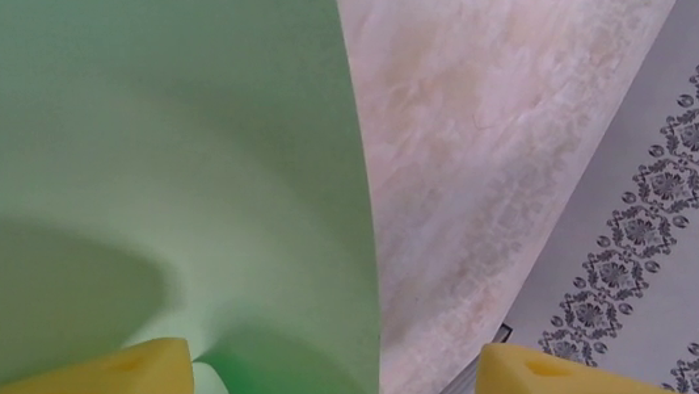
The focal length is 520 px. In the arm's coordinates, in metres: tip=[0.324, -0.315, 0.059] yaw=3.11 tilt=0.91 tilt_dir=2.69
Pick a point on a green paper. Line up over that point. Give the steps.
Green paper: pixel (143, 171)
Going straight down, the gripper lands at: (195, 250)
Offset right in the picture ≈ -0.004 m
Offset up in the picture ≈ 0.027 m
Picture right, in the arm's axes = (cos(yaw), sin(yaw)) = (cos(3.11), sin(3.11)) = (-1.000, 0.032)
Picture up, in the arm's axes = (-sin(yaw), cos(yaw)) = (-0.032, -1.000)
Move = offset right × picture right + offset up × picture up = -0.004 × (-1.000, 0.032) + 0.027 × (-0.032, -1.000) = (0.003, -0.027) m
Target = tip + move = (0.324, -0.315) + (0.003, -0.027) = (0.327, -0.342) m
Distance to move = √(0.003² + (-0.027)²) = 0.027 m
Lined up already (within 0.02 m)? 0.027 ≥ 0.02, so no
